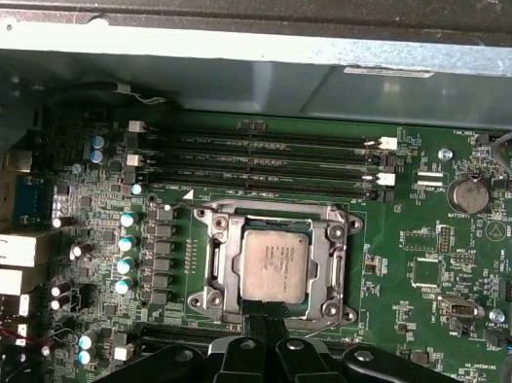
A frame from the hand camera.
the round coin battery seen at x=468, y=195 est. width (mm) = 23
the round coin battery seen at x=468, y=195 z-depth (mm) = 226
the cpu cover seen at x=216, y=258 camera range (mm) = 235
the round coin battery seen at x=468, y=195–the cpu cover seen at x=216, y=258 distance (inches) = 6.1
